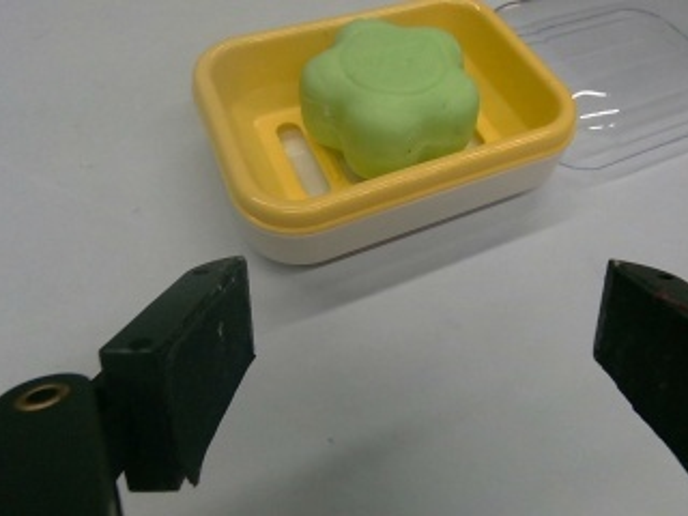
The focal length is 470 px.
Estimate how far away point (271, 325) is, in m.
0.238
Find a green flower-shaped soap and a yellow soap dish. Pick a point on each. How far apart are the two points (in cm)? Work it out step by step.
Green flower-shaped soap: at (390, 95), depth ≈ 24.3 cm
Yellow soap dish: at (317, 213), depth ≈ 22.6 cm
Gap in the image plane ≈ 7.3 cm
Depth gap = 24.3 − 22.6 = 1.7 cm
Straight-line distance = √(gap in the image plane² + depth gap²) = √(7.3² + 1.7²) = 7.5 cm
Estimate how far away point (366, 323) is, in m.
0.241
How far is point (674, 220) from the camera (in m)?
0.292
